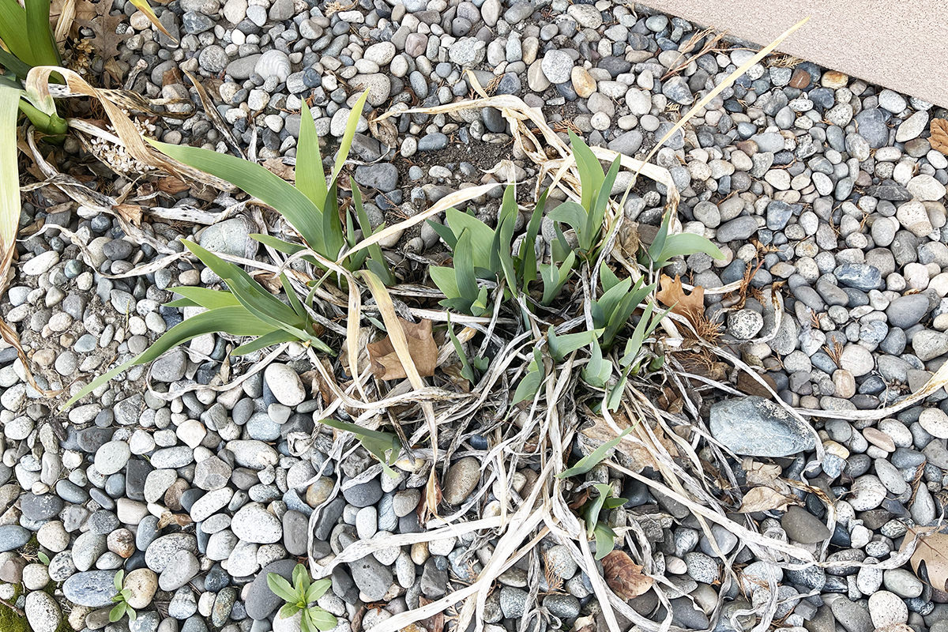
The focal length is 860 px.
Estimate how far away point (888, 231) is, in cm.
100.0
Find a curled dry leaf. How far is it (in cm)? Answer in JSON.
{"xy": [630, 441], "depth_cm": 87.0}
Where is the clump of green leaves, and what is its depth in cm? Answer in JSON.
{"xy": [227, 317], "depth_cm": 80.1}
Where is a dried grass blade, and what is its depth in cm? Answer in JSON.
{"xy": [724, 85], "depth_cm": 70.7}
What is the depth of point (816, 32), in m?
1.050
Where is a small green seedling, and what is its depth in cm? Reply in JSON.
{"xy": [588, 198], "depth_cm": 85.7}
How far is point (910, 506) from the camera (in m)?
0.893
